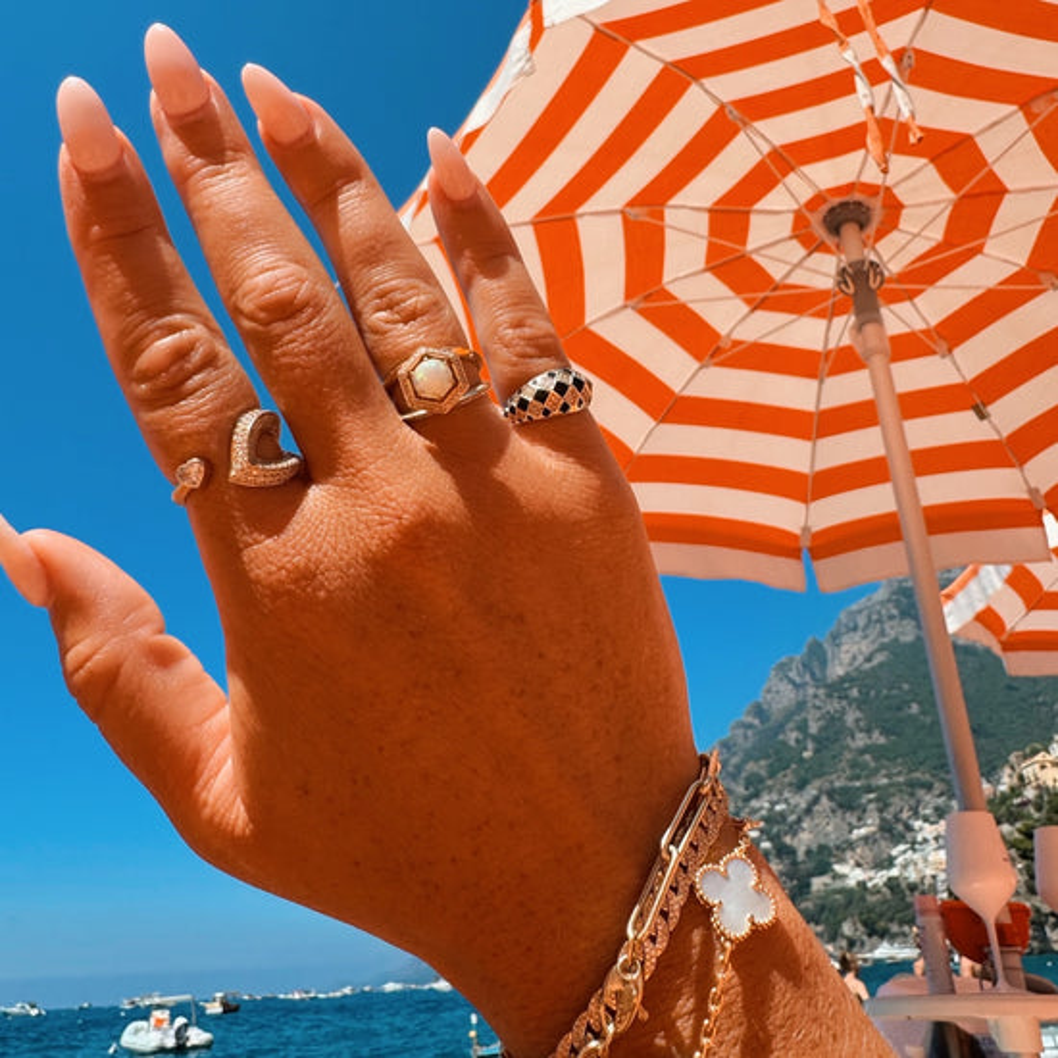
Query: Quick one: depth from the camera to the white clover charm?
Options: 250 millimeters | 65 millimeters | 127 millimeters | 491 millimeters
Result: 250 millimeters
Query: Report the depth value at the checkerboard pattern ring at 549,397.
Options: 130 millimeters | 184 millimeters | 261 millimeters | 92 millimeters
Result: 261 millimeters
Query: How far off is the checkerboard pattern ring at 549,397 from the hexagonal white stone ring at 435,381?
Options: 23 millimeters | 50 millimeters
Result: 23 millimeters
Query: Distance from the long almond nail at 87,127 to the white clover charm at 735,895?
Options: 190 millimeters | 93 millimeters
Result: 190 millimeters
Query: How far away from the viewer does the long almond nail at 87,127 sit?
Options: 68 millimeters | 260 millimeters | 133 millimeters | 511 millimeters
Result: 260 millimeters
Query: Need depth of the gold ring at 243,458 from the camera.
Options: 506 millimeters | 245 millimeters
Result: 245 millimeters
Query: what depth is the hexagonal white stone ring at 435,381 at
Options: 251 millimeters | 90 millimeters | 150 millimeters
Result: 251 millimeters
